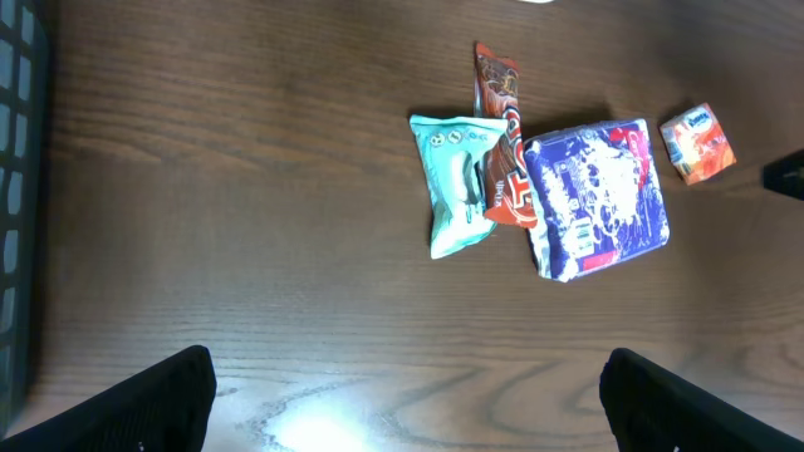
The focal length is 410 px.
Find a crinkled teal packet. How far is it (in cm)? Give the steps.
Pixel: (456, 139)
Opposite edges: (455, 252), (458, 118)
Size in the image = sqrt((458 - 455)**2 + (252 - 118)**2) = 134 px
Physical size ~ 11.7 cm
Distance from the camera = focal length * physical size / size in the image = 410 * 11.7 / 134 = 35.8 cm
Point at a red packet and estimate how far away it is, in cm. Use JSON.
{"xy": [509, 199], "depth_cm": 33.8}
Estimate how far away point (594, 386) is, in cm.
42.4
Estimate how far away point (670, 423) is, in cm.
7.1
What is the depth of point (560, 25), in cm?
42.1
